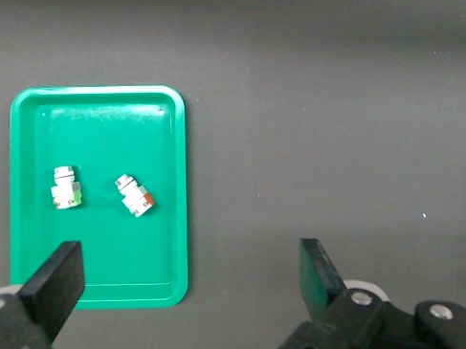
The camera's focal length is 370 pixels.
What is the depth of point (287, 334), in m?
0.574
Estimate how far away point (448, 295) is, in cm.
57.6
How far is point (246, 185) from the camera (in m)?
0.583
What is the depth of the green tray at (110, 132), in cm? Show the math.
True span: about 33.0 cm
Opposite edges: (95, 87), (100, 307)
Span in the image = sqrt((100 - 95)^2 + (307 - 87)^2) = 220 px
Depth = focal length * true span / span in the image = 370 * 33.0 / 220 = 55.5 cm
